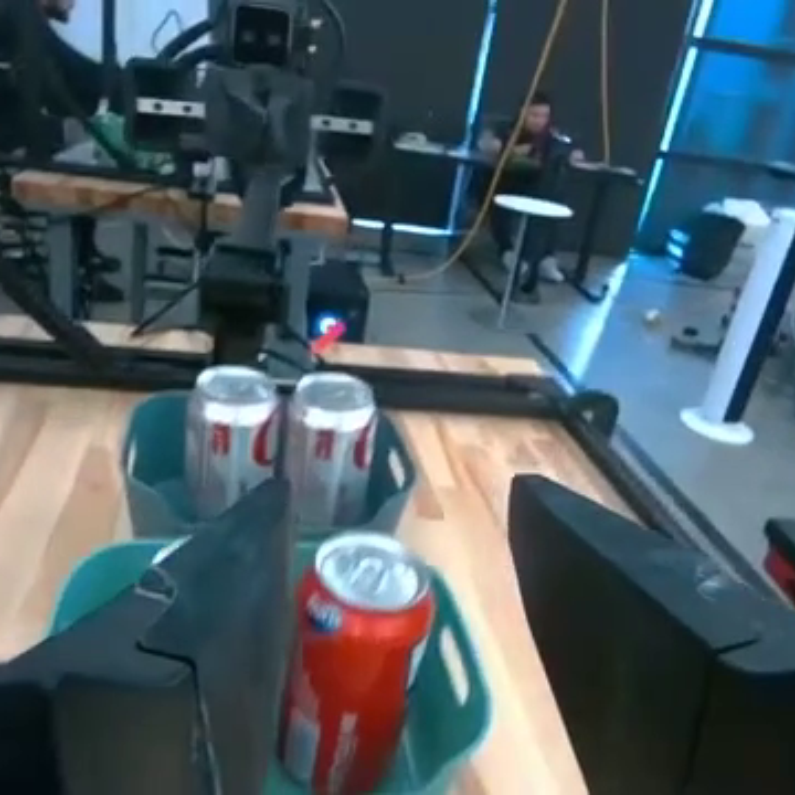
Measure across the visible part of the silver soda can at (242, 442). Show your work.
Physical size ≈ 6.2 cm
Opposite edges: (186, 442), (277, 442)
Size in the image = 277 - 186 = 91 px
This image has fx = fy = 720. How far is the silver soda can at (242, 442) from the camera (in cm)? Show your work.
Distance from the camera = focal length × physical size / size in the image = 720 × 6.2 / 91 = 49.1 cm
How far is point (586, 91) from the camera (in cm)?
419.4
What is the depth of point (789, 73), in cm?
444.5
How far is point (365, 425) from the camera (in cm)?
50.5
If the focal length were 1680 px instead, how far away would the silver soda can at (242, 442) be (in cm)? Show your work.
Distance from the camera = focal length × physical size / size in the image = 1680 × 6.2 / 91 = 114.5 cm
